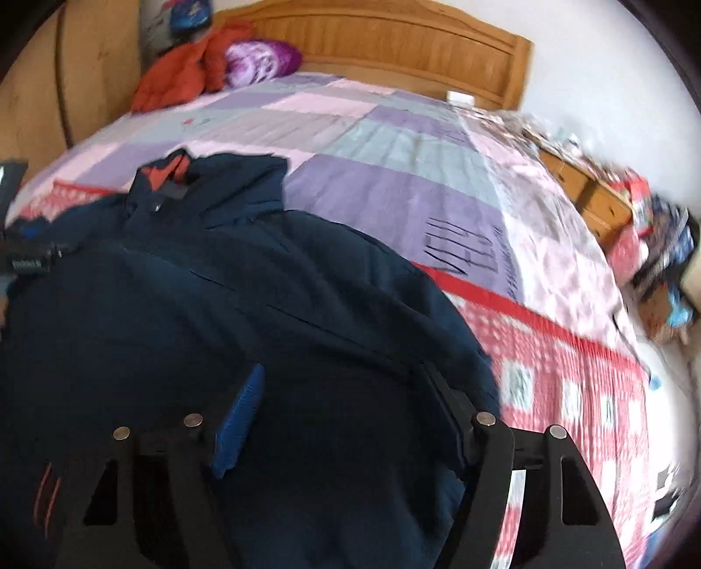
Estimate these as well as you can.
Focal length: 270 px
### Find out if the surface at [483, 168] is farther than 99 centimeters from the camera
No

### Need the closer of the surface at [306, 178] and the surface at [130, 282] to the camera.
The surface at [130, 282]

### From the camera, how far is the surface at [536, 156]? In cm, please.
Roughly 77.8 centimeters

